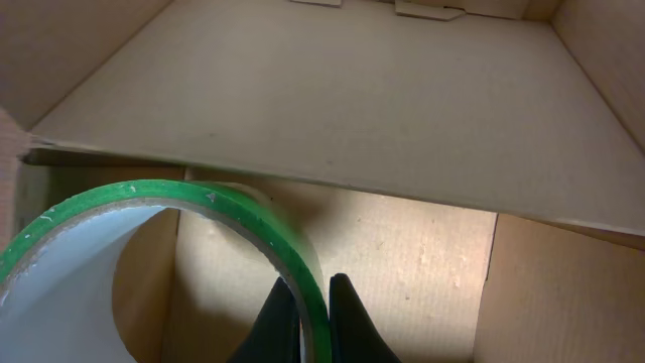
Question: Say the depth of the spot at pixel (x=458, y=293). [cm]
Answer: 19.1

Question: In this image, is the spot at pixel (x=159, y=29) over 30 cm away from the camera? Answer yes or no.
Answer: no

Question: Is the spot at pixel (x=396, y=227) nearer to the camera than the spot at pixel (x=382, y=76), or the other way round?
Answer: spot at pixel (x=382, y=76)

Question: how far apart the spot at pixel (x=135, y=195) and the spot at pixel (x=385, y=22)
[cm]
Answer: 14.2

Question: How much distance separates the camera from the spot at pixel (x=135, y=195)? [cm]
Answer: 7.7

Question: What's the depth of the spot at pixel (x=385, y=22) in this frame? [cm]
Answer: 16.4

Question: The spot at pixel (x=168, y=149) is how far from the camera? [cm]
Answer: 9.1

